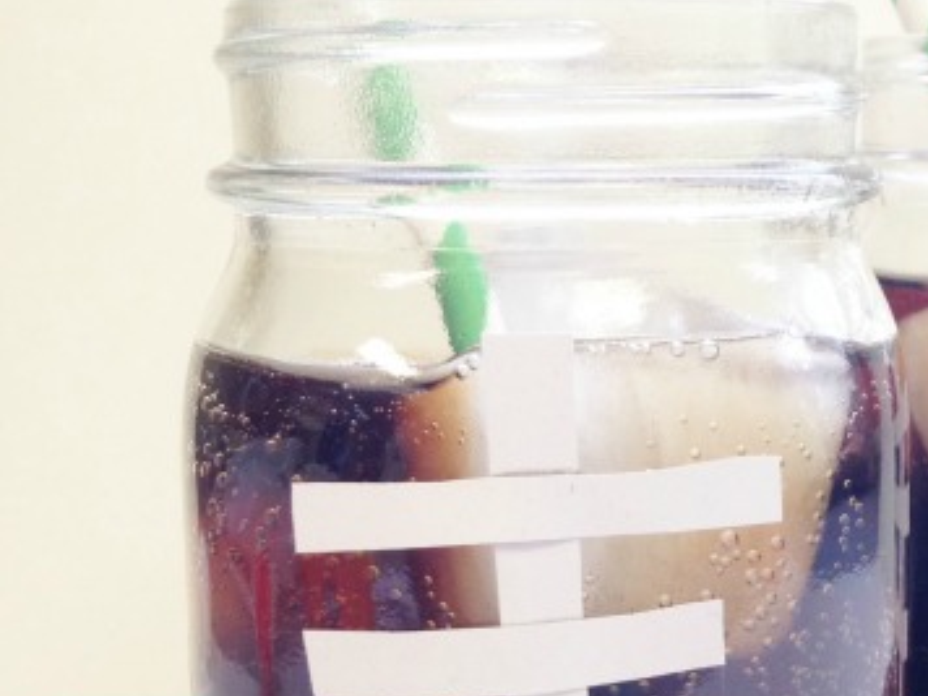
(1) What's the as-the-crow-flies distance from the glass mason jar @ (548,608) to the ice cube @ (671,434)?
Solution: 2.2cm
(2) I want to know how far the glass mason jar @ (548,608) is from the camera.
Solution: 32.0cm
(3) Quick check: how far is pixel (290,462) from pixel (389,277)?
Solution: 2.3cm
